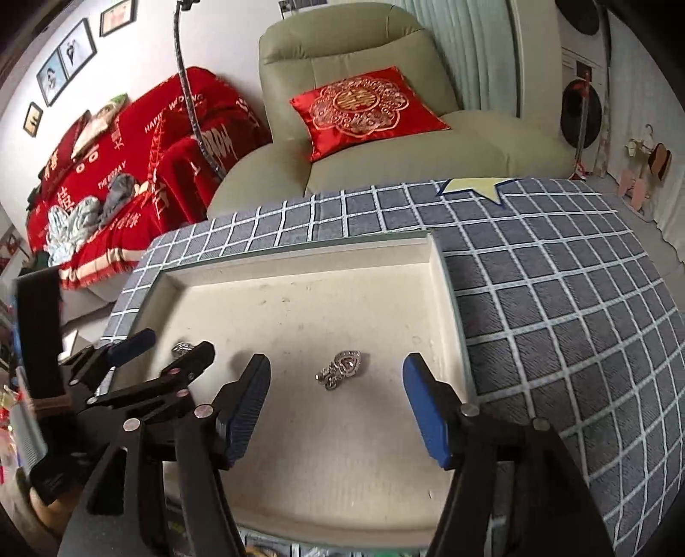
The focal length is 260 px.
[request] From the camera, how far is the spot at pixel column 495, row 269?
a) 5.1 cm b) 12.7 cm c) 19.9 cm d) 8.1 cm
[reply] c)
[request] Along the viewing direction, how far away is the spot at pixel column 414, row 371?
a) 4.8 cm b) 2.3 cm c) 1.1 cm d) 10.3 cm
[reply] d)
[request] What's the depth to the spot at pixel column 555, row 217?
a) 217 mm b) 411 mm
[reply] a)
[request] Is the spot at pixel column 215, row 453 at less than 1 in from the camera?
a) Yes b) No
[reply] b)
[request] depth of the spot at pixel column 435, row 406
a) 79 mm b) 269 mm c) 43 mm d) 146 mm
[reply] a)
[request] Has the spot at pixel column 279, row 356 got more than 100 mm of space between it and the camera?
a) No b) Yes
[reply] b)
